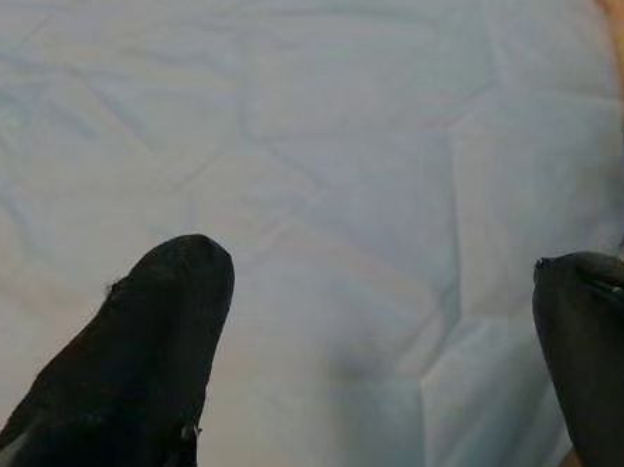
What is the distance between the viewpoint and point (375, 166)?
0.256 m

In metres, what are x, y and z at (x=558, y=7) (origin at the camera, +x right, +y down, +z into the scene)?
(0.121, -0.111, 0.279)

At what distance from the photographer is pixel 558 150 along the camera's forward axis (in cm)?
25.9

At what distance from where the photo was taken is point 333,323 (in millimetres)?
230

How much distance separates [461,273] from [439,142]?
61 mm

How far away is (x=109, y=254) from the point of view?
0.251m

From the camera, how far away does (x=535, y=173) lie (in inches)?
10.06

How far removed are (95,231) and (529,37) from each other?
22.2 centimetres

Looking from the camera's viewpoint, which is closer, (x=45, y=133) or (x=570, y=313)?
(x=570, y=313)

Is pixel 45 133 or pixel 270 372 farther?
pixel 45 133

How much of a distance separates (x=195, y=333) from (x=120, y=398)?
2.3cm

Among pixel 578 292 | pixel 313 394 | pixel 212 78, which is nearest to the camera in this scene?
pixel 578 292

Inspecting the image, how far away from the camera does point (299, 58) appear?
287mm

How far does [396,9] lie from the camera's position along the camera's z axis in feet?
0.960

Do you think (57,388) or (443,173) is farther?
(443,173)

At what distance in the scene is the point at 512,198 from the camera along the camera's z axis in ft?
0.827

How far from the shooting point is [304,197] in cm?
25.2

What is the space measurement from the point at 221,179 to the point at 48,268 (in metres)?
0.083

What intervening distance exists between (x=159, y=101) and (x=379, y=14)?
4.71 inches

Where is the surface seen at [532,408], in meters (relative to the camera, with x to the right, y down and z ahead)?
(0.097, 0.077, 0.252)

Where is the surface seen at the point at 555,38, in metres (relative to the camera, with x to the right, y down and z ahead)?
(0.118, -0.094, 0.274)

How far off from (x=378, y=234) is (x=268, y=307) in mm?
55

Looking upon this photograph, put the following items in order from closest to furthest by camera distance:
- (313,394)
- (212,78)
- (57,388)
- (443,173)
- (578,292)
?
(57,388)
(578,292)
(313,394)
(443,173)
(212,78)
